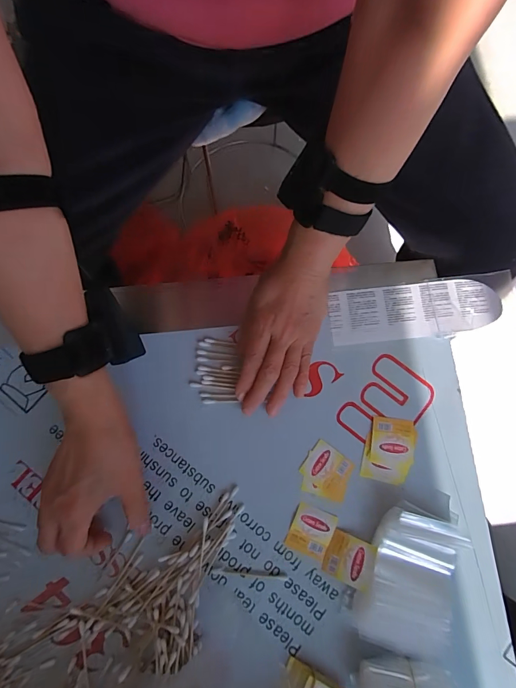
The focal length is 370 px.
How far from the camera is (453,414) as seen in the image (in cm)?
37.9

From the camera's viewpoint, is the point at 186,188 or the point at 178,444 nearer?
the point at 178,444

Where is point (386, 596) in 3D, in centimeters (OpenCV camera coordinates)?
(11.4, 22.4, 32.9)

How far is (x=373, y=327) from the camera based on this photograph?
0.396 m

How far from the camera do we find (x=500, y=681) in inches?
13.13

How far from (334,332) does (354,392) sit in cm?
6.6

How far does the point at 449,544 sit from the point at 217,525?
0.214 metres

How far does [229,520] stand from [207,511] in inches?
0.89

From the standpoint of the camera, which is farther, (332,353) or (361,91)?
(332,353)

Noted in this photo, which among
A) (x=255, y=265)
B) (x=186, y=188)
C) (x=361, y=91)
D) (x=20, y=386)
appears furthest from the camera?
(x=186, y=188)

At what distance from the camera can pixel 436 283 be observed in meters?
0.403

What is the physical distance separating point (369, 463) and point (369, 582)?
0.102 m

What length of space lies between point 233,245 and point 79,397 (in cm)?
56.7

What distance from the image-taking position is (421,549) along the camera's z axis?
0.339m

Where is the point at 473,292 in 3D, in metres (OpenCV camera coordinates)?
(0.235, -0.057, 0.401)

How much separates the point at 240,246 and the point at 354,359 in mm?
470

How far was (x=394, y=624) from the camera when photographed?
1.058ft

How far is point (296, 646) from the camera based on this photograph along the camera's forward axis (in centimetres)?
33.5

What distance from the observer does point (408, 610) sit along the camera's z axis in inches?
12.78

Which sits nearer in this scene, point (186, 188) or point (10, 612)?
point (10, 612)

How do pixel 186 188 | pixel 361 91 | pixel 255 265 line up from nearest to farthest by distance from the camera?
1. pixel 361 91
2. pixel 255 265
3. pixel 186 188

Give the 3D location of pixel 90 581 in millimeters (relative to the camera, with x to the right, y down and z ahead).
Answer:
(-154, 219, 345)

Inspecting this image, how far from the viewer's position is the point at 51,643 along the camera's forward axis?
336 mm
